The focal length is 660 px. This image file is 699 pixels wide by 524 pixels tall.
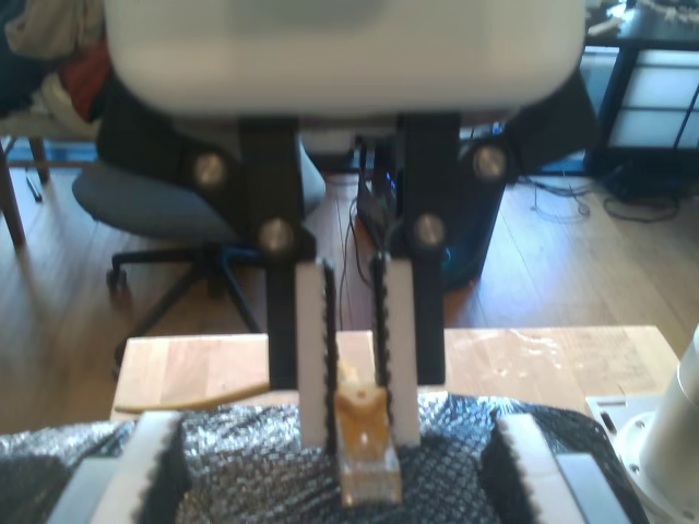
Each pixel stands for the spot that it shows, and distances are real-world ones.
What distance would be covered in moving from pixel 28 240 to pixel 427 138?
2033mm

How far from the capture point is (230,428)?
518 mm

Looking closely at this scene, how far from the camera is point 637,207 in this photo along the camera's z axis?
2292 mm

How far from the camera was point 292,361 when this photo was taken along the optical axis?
0.14 meters

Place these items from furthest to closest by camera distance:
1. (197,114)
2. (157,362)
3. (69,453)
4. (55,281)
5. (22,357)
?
(55,281)
(22,357)
(157,362)
(69,453)
(197,114)

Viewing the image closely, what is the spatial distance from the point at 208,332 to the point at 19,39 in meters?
0.79

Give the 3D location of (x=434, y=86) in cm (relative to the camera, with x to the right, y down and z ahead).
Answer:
(1.4, -3.1, 11.3)

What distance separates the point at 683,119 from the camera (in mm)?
2274

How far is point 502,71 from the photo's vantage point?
11.2cm

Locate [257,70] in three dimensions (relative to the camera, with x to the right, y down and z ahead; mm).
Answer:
(-15, -32, 110)

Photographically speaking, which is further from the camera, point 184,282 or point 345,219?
point 345,219

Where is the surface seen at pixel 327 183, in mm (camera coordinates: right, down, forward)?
(-81, -282, 2264)

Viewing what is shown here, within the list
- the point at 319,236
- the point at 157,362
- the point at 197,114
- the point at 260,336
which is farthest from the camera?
the point at 319,236

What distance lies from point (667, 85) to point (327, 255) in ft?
4.16

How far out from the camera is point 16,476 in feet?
1.55

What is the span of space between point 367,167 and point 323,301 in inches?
75.03

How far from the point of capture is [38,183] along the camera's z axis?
2.15m

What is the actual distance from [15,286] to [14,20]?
0.68 m

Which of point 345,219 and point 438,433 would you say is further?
point 345,219

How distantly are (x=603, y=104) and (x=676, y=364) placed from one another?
5.832ft

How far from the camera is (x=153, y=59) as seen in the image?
0.357 ft

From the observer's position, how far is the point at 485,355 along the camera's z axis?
27.84 inches

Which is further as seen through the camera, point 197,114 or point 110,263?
point 110,263
